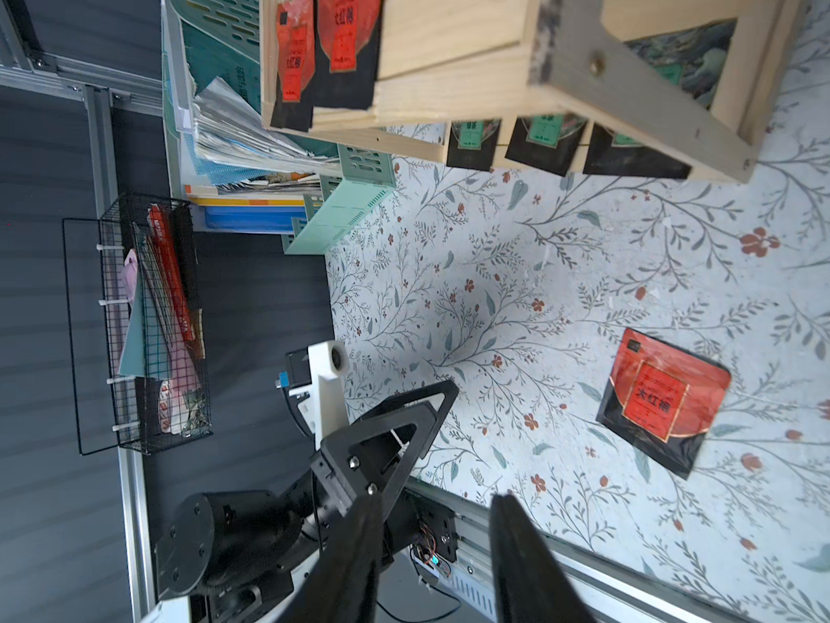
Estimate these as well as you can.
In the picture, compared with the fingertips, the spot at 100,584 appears lower.
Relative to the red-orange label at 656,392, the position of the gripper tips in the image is lower.
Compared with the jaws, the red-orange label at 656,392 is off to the right.
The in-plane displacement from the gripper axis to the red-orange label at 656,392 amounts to 17.5 cm right and 9.6 cm down.
